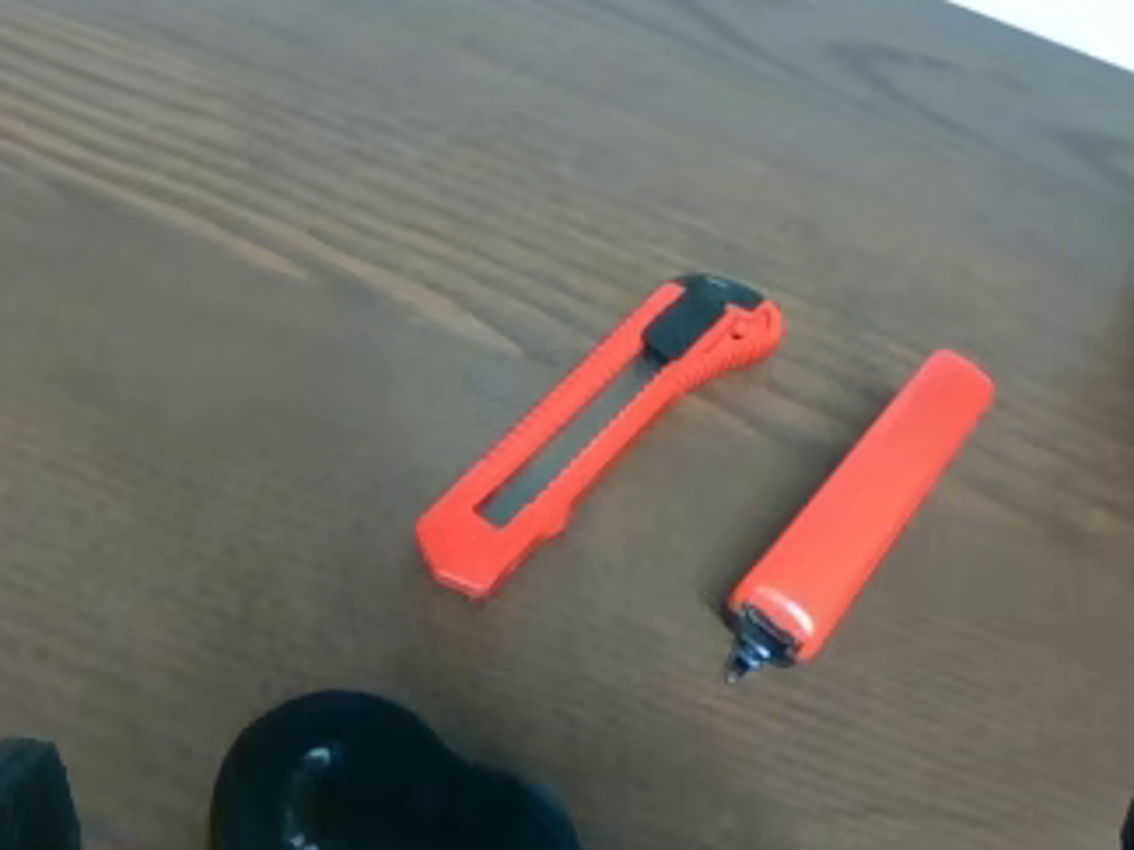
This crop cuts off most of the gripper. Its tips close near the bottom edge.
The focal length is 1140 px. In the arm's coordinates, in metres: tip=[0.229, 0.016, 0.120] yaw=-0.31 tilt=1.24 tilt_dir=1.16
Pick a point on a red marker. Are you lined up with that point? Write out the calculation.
Red marker: at (806, 578)
Where the gripper would land, going straight down: below the image
Offset right in the image ≈ 0.078 m
Offset up in the image ≈ 0.109 m
Image right, in the arm's axes = (cos(yaw), sin(yaw)) = (cos(-0.31), sin(-0.31)) = (0.952, -0.305)
Image up, in the arm's axes = (-sin(yaw), cos(yaw)) = (0.305, 0.952)
Move = offset right · image right + offset up · image up = 0.078 · (0.952, -0.305) + 0.109 · (0.305, 0.952) = (0.108, 0.080) m
Target = tip + move = (0.229, 0.016) + (0.108, 0.080) = (0.337, 0.096) m
Distance to move = √(0.108² + 0.080²) = 0.134 m
Lined up (within 0.02 m)? 0.134 ≥ 0.02, so no
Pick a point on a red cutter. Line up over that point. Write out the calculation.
Red cutter: at (705, 330)
Where the gripper would land, going straight down: below the image
Offset right in the image ≈ 0.065 m
Offset up in the image ≈ 0.200 m
Image right, in the arm's axes = (cos(yaw), sin(yaw)) = (cos(-0.31), sin(-0.31)) = (0.952, -0.305)
Image up, in the arm's axes = (-sin(yaw), cos(yaw)) = (0.305, 0.952)
Move = offset right · image right + offset up · image up = 0.065 · (0.952, -0.305) + 0.200 · (0.305, 0.952) = (0.123, 0.171) m
Target = tip + move = (0.229, 0.016) + (0.123, 0.171) = (0.352, 0.187) m
Distance to move = √(0.123² + 0.171²) = 0.211 m
Lined up already (within 0.02 m)? 0.211 ≥ 0.02, so no
